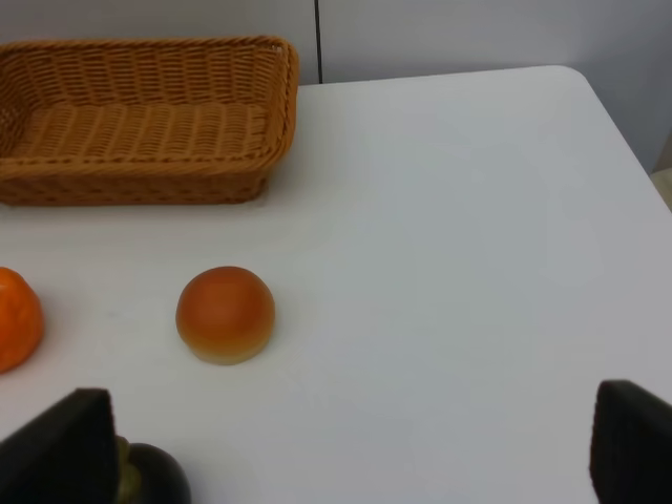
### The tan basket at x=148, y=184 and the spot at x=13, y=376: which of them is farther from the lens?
Farther: the tan basket at x=148, y=184

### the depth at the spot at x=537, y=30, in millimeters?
Maybe 685 mm.

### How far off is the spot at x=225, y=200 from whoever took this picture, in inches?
I'd say 21.4 in.

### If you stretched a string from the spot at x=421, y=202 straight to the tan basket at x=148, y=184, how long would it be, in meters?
It comes to 0.228 m.

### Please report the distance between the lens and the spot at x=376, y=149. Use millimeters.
Looks like 603 mm.

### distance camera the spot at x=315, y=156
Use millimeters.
I'd estimate 596 mm.

